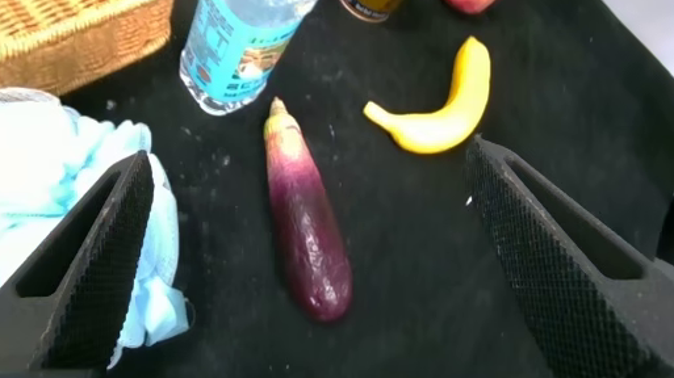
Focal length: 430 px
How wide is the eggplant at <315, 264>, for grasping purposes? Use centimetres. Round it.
4 centimetres

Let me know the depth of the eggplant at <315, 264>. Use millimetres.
272 millimetres

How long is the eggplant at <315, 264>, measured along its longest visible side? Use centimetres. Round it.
16 centimetres

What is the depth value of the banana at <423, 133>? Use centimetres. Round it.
37 centimetres

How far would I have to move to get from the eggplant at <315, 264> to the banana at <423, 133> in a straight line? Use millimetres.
168 millimetres

